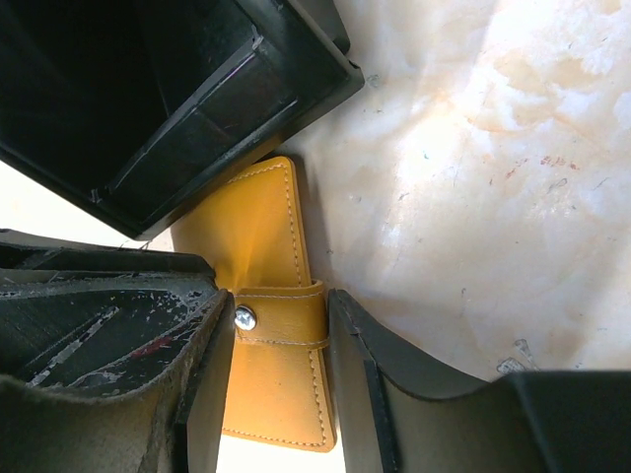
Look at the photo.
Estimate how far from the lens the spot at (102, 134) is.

17.4 cm

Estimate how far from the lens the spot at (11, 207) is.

36.2 cm

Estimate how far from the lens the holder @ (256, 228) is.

15.7 cm

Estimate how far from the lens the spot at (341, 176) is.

14.9 cm

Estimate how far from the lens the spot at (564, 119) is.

10.8 cm

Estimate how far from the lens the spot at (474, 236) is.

12.3 cm

